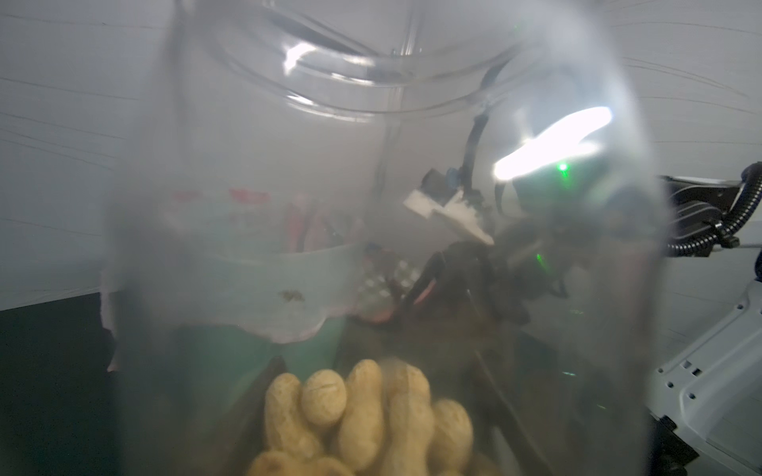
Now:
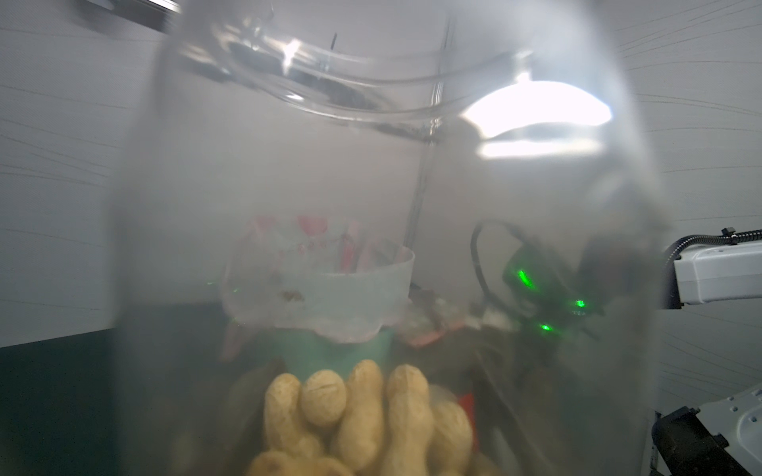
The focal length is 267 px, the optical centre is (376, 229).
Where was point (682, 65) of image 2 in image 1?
[666, 32]
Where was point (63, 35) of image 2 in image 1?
out of view
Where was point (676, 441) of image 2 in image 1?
moved
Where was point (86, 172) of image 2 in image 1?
out of view
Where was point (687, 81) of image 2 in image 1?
[668, 51]
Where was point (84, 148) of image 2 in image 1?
out of view
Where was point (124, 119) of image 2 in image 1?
out of view
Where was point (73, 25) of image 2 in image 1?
out of view
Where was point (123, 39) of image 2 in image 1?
out of view
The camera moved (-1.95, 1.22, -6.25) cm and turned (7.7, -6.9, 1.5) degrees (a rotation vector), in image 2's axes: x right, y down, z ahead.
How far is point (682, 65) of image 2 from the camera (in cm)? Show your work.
Same point in image 1: (666, 32)
Lens distortion: small, but non-square pixels can throw off triangulation
Depth ≈ 57.0 cm
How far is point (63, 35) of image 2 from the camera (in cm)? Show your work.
Same point in image 1: out of view, so can't triangulate
Depth ≈ 37.8 cm
